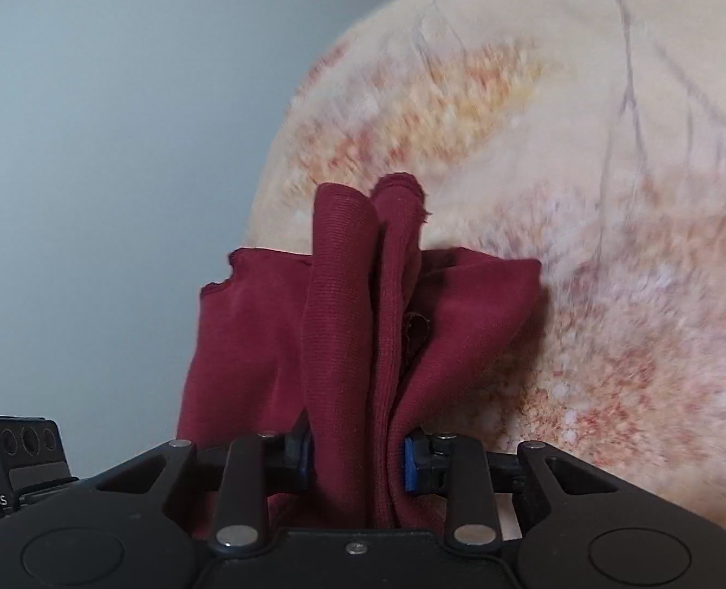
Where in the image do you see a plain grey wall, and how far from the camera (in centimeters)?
(82, 138), 78.7 centimeters

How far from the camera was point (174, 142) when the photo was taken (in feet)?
3.051

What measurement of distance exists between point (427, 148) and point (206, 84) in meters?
0.954

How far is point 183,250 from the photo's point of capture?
979 mm

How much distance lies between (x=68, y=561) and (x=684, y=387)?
0.606ft

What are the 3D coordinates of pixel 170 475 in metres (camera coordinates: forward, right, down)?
(0.069, -0.039, 0.036)

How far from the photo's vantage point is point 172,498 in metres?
0.063

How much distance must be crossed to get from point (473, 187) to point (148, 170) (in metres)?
0.940

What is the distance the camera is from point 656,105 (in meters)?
0.146

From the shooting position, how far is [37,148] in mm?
718

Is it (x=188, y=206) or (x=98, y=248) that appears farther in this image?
(x=188, y=206)

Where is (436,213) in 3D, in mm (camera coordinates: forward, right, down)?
(259, 48, -53)

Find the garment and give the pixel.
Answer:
(347, 339)

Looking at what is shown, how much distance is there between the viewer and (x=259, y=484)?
0.069 meters

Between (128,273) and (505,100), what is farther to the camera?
(128,273)

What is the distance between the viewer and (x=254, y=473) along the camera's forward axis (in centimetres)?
7.4

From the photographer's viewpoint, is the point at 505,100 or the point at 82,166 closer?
the point at 505,100

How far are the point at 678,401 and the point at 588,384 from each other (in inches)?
1.68

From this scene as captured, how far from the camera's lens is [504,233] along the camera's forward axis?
212mm

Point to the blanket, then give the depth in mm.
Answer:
[596,220], 170 mm
